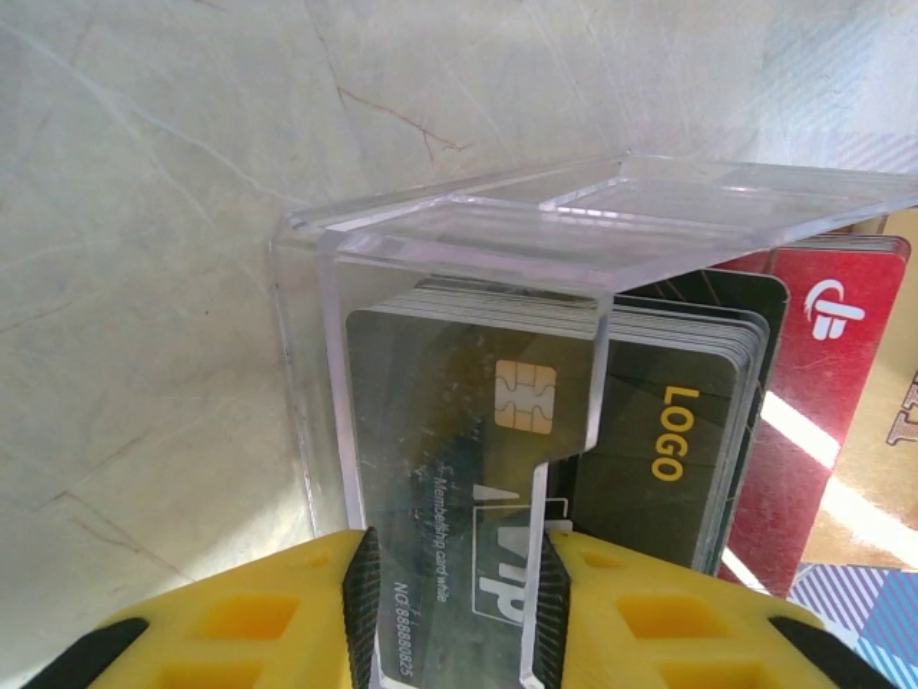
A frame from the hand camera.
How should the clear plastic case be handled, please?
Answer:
Grip it gently by its sides and keep it steady so that the cards don't slide out and the plastic doesn't crack.
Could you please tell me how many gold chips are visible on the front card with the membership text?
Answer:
There is one gold chip visible on that card.
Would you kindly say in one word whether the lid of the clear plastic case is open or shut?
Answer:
Open
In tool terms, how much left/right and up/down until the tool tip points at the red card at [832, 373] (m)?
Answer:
right 0.064, up 0.026
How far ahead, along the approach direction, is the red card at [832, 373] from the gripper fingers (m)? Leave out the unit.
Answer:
0.015
